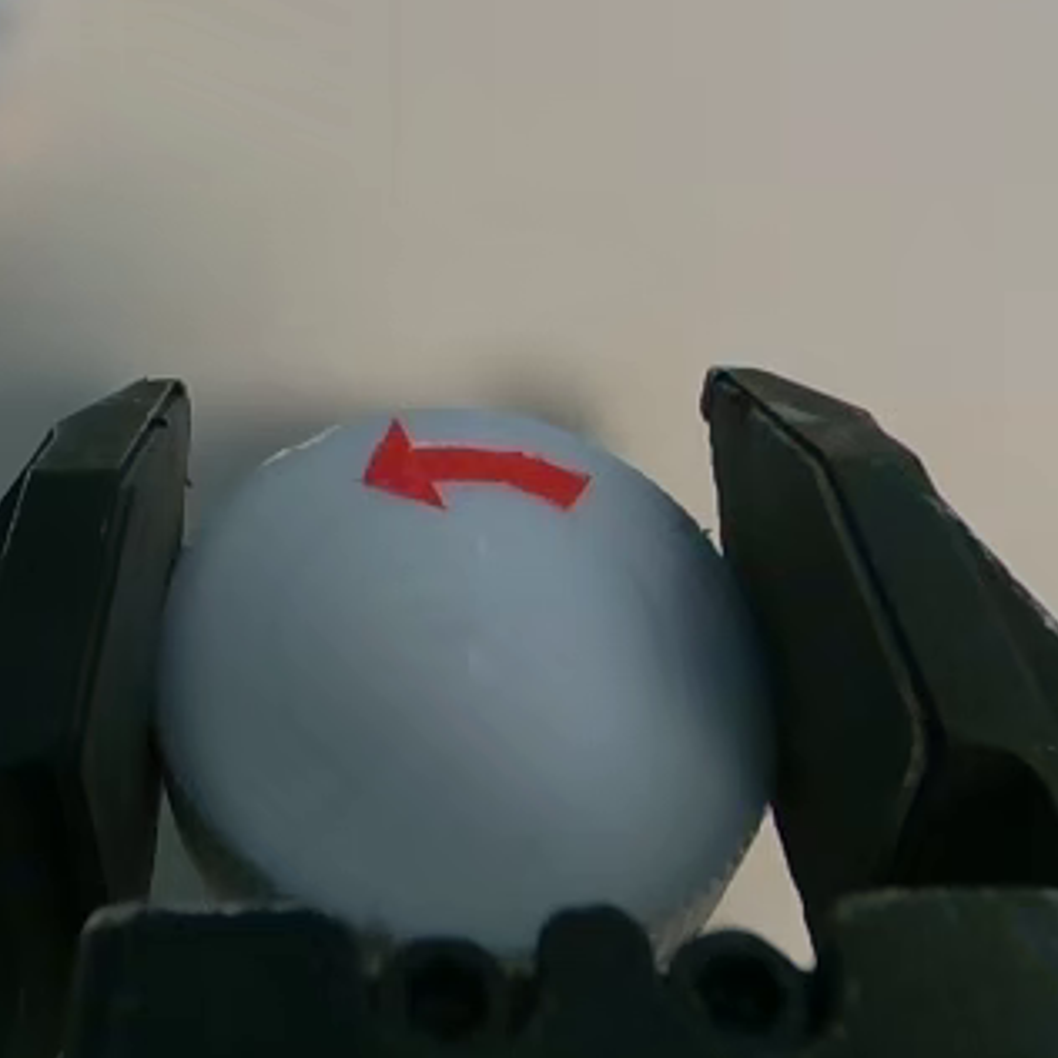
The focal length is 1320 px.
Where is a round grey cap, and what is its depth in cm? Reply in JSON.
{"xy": [463, 661], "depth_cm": 9.9}
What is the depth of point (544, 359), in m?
0.158
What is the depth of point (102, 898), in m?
0.084
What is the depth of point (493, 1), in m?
0.190
